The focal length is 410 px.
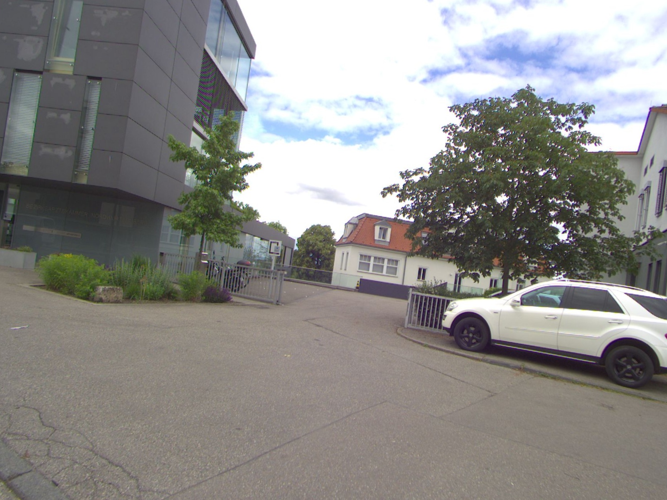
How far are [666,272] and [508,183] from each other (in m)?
7.55

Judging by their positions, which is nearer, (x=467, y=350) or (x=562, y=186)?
(x=467, y=350)

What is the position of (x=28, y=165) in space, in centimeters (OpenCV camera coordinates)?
(-949, -253, 1339)

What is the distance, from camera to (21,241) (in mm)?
16514

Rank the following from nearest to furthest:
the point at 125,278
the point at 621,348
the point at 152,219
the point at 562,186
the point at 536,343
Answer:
1. the point at 621,348
2. the point at 536,343
3. the point at 562,186
4. the point at 125,278
5. the point at 152,219

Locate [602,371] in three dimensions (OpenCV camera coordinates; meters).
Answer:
(5.71, 2.48, 8.40)

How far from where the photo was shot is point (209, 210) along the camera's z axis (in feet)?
38.7

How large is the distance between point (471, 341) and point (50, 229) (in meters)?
16.1

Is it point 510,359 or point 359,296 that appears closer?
point 510,359

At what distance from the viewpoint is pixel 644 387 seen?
724 cm

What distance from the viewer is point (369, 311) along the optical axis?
15919 millimetres

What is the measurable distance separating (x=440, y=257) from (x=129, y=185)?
33.0ft

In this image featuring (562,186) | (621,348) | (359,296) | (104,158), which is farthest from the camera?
(359,296)

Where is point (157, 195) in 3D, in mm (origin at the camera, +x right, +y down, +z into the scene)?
(-6338, -1894, 15266)

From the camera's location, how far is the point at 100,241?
16341mm

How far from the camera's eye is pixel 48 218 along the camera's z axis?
16.5 m

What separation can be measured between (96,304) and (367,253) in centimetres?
3123

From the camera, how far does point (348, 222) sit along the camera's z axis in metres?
43.9

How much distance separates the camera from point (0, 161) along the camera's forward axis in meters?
13.4

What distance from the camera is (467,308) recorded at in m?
8.89

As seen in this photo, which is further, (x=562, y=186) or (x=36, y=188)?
(x=36, y=188)

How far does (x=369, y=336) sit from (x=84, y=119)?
430 inches

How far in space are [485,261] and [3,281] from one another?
38.8 feet
